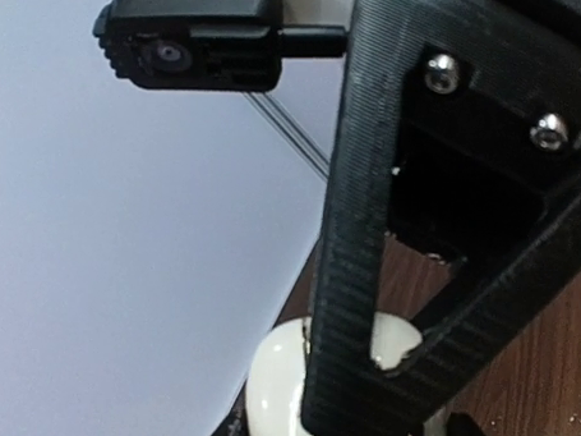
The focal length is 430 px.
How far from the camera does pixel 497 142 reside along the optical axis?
0.07m

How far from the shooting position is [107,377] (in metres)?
0.56

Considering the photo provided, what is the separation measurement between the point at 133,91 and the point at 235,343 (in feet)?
1.50

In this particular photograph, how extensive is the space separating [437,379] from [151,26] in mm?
106

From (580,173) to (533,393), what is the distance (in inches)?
13.10

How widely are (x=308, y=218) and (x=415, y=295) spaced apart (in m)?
0.38

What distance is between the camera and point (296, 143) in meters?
0.88

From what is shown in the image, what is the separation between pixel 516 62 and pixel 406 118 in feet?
0.07

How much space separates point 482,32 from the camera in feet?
0.20

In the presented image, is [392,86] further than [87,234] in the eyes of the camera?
No

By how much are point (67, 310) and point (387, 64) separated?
609 millimetres

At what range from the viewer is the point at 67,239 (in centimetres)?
57.2

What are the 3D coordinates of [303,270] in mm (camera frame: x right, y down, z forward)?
(23, 94, 772)

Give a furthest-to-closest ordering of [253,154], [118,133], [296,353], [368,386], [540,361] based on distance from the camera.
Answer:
1. [253,154]
2. [118,133]
3. [540,361]
4. [296,353]
5. [368,386]

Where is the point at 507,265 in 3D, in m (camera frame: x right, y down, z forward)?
(0.035, 0.008, 0.063)

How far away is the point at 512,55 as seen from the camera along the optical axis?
2.36 inches

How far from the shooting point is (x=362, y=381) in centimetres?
6.3

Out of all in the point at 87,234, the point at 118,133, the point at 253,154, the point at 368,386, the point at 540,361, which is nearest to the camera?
the point at 368,386

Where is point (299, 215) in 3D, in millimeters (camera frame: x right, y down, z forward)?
(18, -5, 844)

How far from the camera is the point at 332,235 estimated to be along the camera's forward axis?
66mm

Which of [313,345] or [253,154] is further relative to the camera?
[253,154]

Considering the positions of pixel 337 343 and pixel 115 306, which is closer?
pixel 337 343

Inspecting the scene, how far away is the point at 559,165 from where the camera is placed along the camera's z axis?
6.4 centimetres
